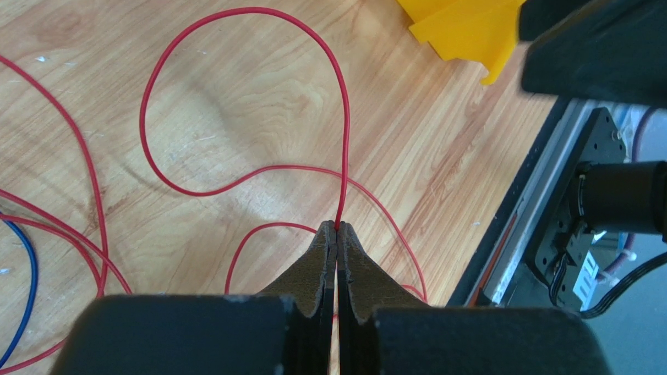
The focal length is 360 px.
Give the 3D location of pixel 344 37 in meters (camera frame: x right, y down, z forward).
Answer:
(0.006, -0.089, 0.213)

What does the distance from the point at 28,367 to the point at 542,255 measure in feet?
1.11

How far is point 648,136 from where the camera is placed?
43.2 centimetres

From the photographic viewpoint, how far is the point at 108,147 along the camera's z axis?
15.2 cm

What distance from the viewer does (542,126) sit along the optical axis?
32.0 centimetres

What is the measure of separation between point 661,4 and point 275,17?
164mm

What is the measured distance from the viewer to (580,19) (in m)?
0.08

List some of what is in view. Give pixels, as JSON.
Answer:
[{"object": "blue strand", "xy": [34, 276]}]

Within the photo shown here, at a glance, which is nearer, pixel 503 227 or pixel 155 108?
pixel 155 108

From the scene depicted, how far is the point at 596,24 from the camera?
3.05 inches

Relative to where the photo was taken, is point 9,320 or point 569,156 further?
point 569,156

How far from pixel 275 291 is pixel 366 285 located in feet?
0.07

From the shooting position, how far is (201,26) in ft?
0.56

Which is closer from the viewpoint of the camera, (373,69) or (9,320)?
(9,320)

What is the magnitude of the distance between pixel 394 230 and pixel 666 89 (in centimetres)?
16.2

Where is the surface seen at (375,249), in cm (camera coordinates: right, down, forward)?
(2.6, 3.8, 22.2)

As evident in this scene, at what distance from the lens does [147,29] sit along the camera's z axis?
160mm

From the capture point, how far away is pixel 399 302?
0.239 ft
